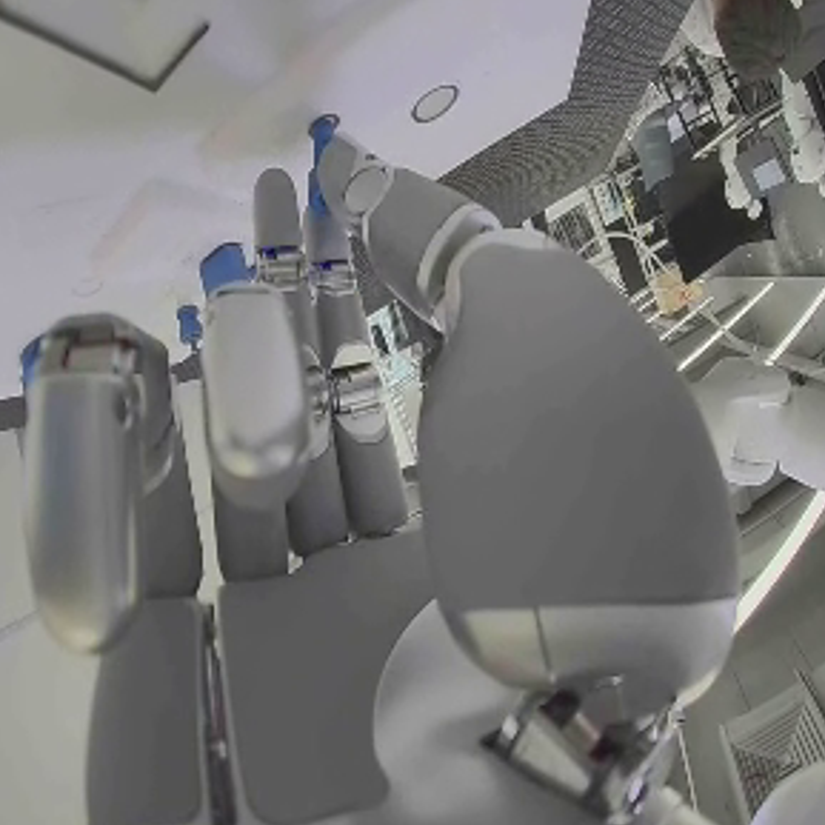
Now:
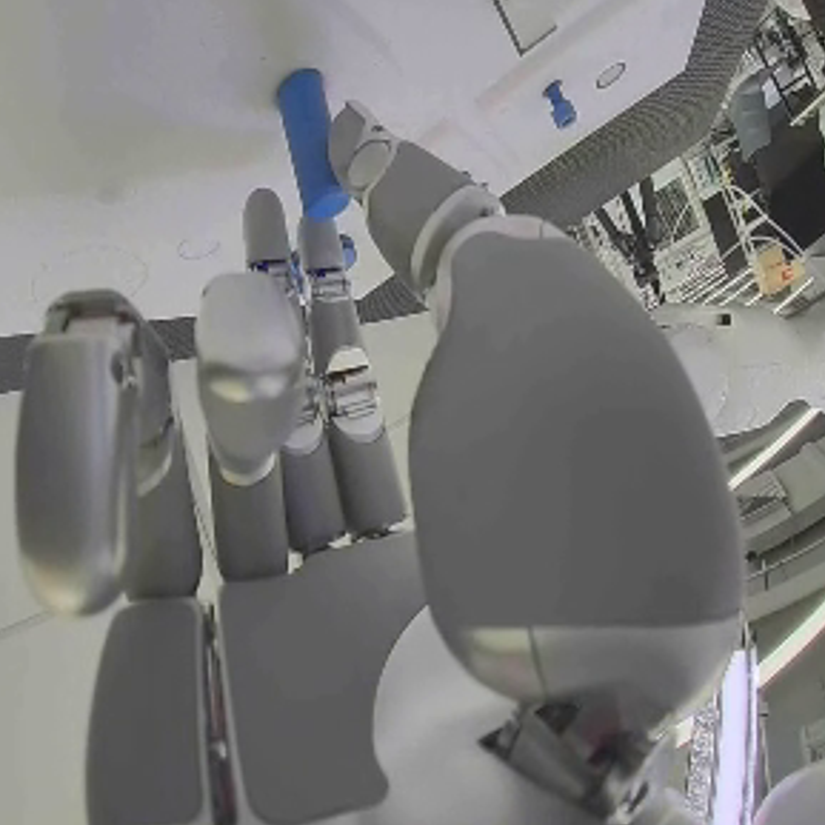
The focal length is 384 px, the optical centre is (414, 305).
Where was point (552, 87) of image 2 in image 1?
[320, 126]
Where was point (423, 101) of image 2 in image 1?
[90, 172]
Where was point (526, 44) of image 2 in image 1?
[164, 72]
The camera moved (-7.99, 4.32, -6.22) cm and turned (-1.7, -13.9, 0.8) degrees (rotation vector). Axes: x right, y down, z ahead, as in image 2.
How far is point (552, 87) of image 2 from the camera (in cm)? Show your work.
In image 1: (320, 126)
Lens distortion: too large to triangulate
Estimated depth ~ 19.5 cm
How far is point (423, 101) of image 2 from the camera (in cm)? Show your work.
In image 1: (90, 172)
Lens distortion: too large to triangulate
Estimated depth ~ 17.3 cm
